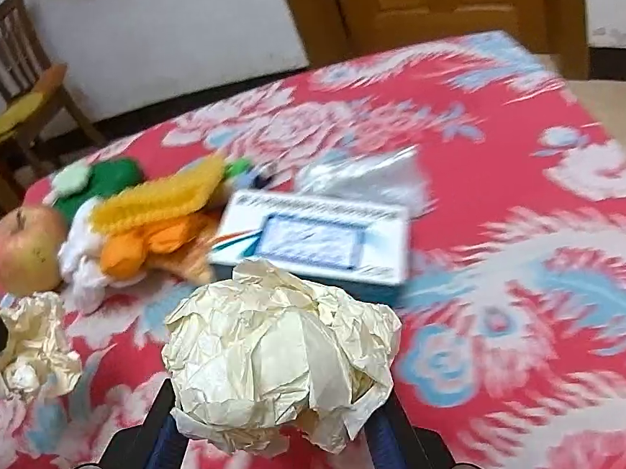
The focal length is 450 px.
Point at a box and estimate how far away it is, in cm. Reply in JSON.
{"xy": [349, 246], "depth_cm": 20.0}
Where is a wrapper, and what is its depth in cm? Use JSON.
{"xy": [265, 349], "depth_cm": 9.8}
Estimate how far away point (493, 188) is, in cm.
22.7
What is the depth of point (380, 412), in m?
0.099
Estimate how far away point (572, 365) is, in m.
0.150
